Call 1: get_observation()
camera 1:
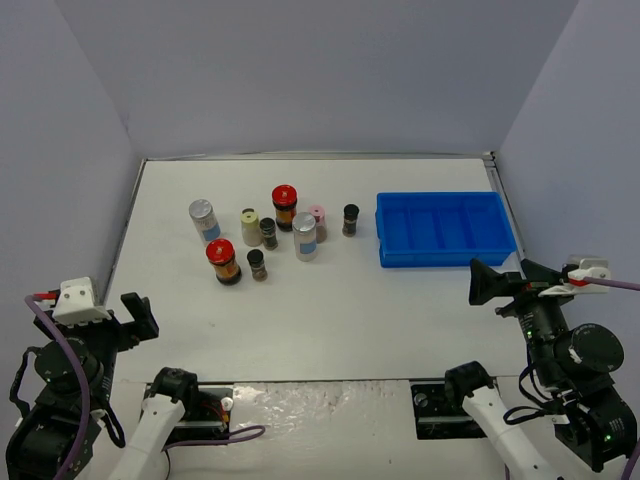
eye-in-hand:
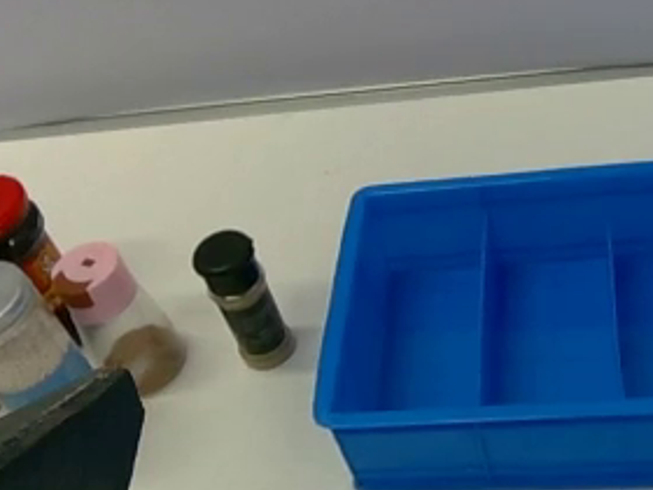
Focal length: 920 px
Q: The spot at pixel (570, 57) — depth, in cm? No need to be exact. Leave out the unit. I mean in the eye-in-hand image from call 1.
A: 83
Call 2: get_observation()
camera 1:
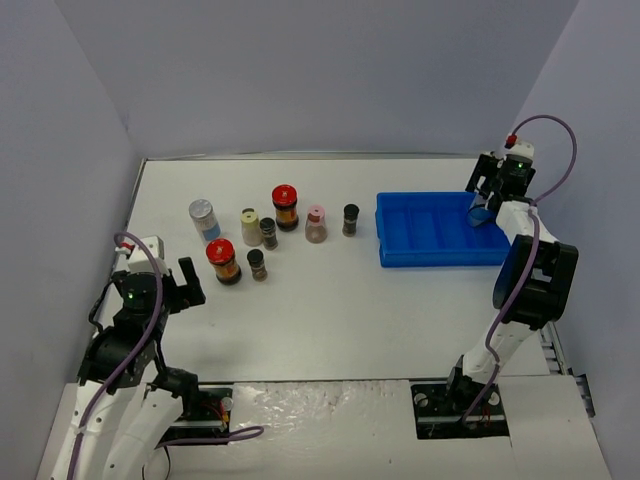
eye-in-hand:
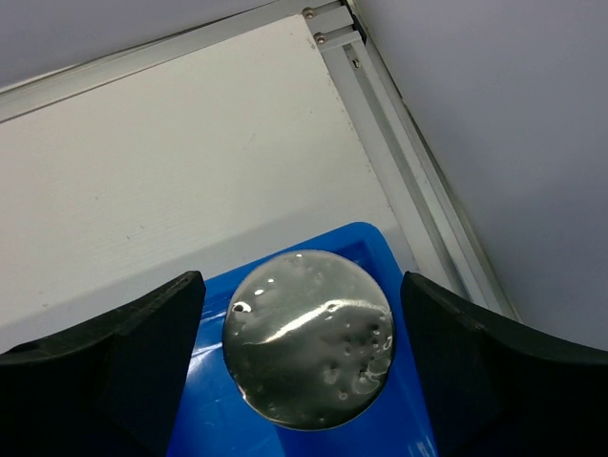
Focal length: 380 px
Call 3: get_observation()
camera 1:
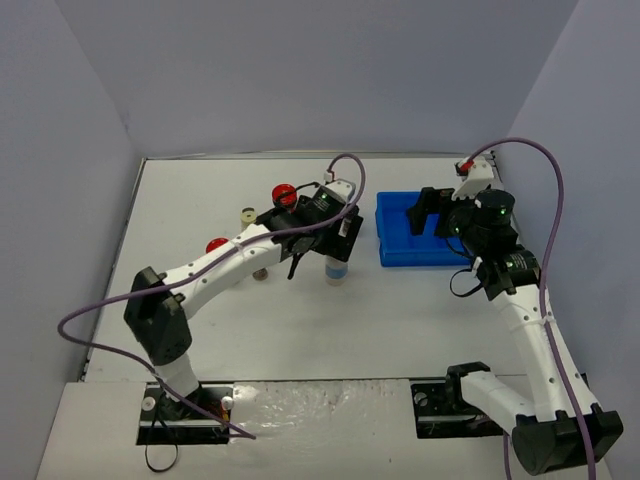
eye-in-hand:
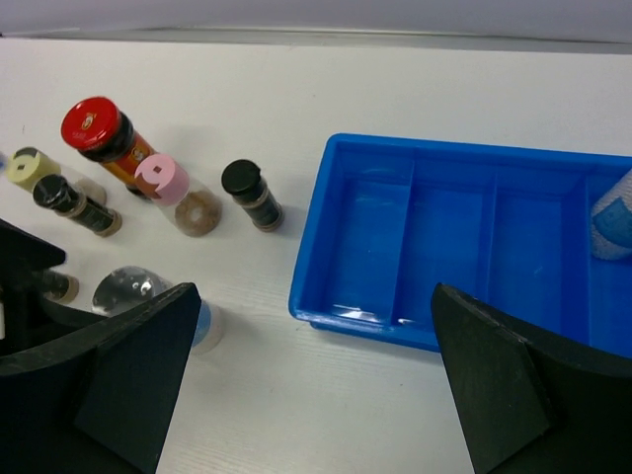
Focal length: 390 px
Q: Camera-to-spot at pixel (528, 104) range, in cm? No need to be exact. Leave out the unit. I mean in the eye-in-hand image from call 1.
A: 80
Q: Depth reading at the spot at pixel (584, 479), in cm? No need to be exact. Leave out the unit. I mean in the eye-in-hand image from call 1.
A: 52
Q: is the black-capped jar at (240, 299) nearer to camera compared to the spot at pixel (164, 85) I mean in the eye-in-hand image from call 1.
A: Yes
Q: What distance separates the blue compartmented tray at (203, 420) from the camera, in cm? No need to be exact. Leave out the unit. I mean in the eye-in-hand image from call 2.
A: 26
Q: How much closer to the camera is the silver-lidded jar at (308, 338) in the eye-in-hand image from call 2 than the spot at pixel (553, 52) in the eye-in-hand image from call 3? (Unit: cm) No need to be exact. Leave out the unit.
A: 38
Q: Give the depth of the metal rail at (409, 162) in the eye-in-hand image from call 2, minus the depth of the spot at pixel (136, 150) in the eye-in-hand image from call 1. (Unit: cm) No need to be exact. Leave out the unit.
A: -57
